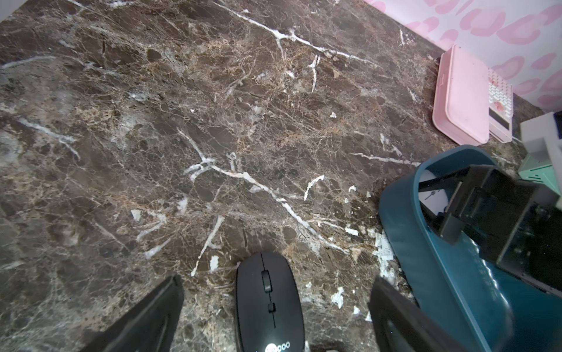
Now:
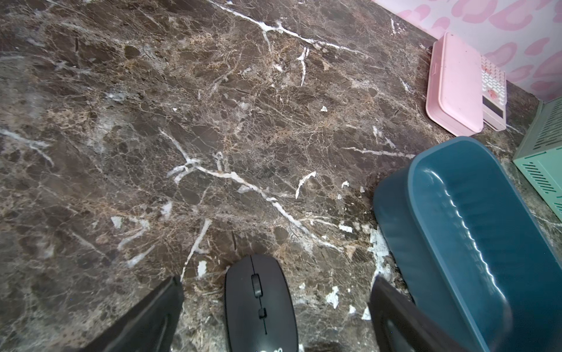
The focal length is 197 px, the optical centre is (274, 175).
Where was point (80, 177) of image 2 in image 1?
[103, 171]
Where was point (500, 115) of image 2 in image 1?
[507, 127]
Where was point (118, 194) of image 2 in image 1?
[138, 188]
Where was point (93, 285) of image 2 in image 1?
[113, 273]
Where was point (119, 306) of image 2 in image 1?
[136, 294]
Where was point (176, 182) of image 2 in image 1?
[192, 180]
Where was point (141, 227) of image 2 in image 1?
[158, 221]
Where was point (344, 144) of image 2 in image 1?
[352, 150]
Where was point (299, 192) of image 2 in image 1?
[307, 194]
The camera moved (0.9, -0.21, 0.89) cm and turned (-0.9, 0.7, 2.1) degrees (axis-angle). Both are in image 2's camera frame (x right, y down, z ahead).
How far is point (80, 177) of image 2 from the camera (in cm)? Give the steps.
In image 1: (103, 171)
Lens distortion: small
Without the rotation = (103, 171) rotated by (0.9, -0.7, -2.1) degrees = (99, 174)
Disparity in x = 99 - 80 = 19 px
Pixels from centre = 99 - 274 = -175 px
Depth = (focal length * move right - pixels from centre * move ahead) / disparity = (197 * 0.9 - (-175) * 0.89) / 19 = (177.3 - (-155.75)) / 19 = 333.05 / 19 = 17.5 cm
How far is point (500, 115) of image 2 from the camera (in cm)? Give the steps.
In image 1: (507, 127)
Lens distortion: small
Without the rotation = (507, 127) rotated by (0.9, -0.7, -2.1) degrees = (500, 116)
Disparity in y = 116 - 115 = 1 px, too small to triangulate
Depth by eye: about 36.8 cm
